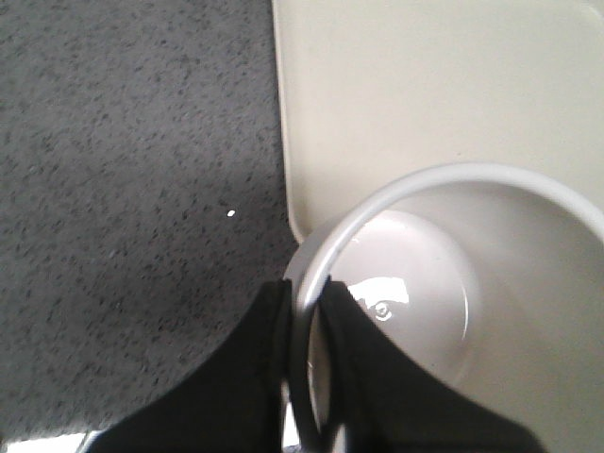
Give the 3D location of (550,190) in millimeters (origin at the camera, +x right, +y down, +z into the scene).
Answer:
(65, -4, 122)

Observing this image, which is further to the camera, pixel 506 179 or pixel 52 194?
pixel 52 194

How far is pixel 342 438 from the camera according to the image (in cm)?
8.3

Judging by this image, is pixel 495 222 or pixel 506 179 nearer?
pixel 506 179

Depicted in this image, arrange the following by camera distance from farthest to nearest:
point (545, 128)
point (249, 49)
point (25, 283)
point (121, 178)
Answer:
point (545, 128), point (249, 49), point (121, 178), point (25, 283)

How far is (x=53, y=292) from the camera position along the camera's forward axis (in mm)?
249

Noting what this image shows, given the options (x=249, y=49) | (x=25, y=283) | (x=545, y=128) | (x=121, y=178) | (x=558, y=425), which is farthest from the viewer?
(x=545, y=128)

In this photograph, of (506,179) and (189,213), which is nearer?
(506,179)

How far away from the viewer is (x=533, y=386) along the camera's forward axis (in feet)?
0.498

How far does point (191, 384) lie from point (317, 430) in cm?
4.6

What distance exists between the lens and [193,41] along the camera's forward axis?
0.998 feet

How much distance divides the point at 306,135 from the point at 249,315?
0.220 m

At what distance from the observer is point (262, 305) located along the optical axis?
4.12 inches

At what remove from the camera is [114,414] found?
242mm

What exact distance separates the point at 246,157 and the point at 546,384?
0.672 feet

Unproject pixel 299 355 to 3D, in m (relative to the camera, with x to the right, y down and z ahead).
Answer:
(-0.001, 0.035, 0.107)

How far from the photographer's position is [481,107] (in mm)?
351

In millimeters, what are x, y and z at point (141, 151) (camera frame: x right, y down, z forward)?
(-97, -32, 278)

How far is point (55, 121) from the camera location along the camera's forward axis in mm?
270

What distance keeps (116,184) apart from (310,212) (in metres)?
0.117

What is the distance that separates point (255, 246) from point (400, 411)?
22.1cm

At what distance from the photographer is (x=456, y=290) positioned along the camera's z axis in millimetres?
181

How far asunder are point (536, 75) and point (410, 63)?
0.111m
